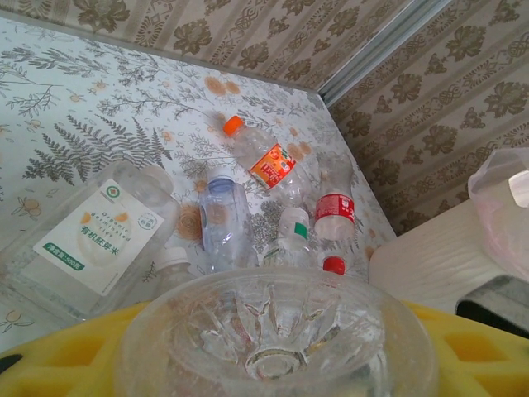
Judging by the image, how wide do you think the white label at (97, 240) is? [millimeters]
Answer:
roughly 59mm
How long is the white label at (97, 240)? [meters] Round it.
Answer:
My estimate is 0.08m.
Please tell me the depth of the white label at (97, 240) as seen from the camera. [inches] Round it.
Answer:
10in, roughly.
